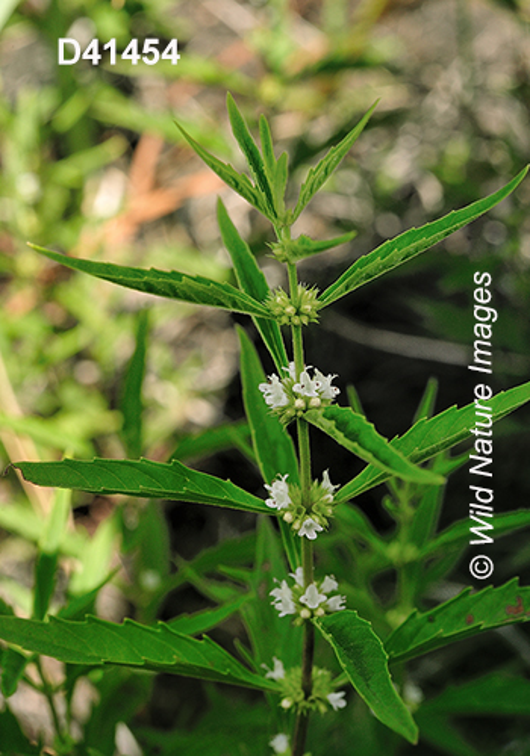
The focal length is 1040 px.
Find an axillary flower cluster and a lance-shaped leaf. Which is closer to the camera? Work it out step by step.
Axillary flower cluster: at (296, 691), depth ≈ 27.5 cm
Lance-shaped leaf: at (141, 483), depth ≈ 22.9 cm
Compare the depths: 22.9 < 27.5
Closer to the camera: lance-shaped leaf
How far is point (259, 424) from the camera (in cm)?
27.5
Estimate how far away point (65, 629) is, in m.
0.246
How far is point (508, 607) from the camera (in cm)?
25.6
